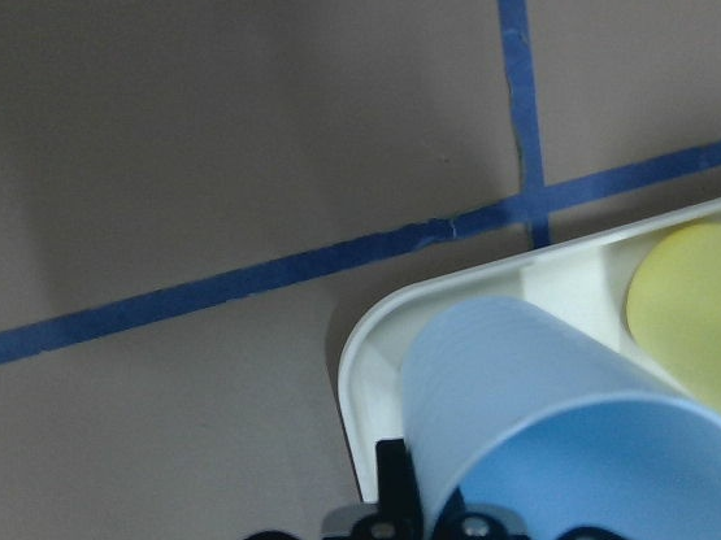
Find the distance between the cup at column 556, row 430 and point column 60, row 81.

Close to 183mm.

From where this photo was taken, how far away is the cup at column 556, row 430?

Roughly 195mm.

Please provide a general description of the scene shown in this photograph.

A light blue cup lies tilted at the black gripper, over a white tray with raised edges and rounded corners. A rounded yellow object is partly visible in the tray at the right. The tray rests on a greyish surface marked with crossing blue strips.

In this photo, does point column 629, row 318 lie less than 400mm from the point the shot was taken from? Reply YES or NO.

YES

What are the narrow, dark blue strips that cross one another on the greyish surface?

Strips of adhesive tape

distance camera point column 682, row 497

About 159mm from the camera.

